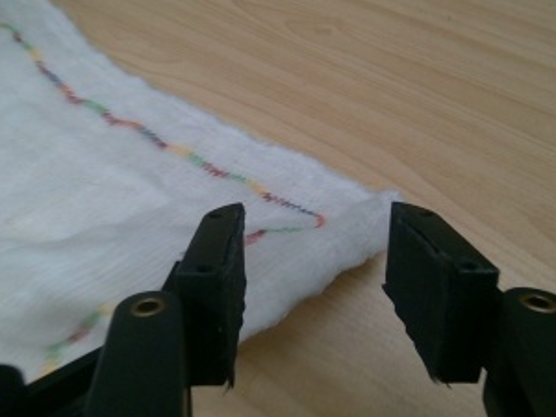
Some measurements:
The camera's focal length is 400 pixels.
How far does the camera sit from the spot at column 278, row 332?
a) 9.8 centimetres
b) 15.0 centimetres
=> b
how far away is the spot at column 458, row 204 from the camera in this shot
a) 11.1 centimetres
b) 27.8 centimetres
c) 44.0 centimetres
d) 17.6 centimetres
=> d
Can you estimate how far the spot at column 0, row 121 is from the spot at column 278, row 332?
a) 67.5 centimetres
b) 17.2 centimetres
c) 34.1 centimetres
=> b
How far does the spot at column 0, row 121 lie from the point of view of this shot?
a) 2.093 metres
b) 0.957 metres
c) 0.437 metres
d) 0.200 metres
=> d
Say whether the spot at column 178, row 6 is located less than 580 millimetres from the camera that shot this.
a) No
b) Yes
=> b
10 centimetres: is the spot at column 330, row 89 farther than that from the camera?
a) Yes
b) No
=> a
